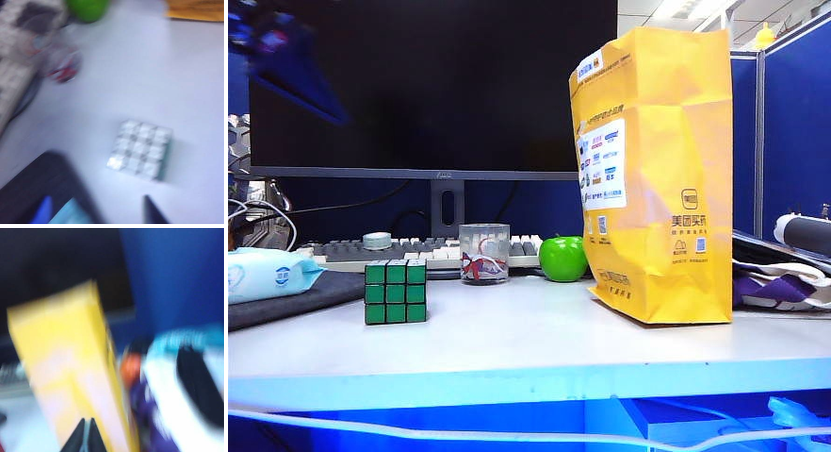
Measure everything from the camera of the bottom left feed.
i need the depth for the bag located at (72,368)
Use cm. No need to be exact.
24 centimetres
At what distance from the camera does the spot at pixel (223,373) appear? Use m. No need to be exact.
0.43 metres
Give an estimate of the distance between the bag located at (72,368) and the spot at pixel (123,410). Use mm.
93 millimetres
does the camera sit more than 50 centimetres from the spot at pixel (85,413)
No
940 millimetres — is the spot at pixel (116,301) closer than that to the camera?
Yes
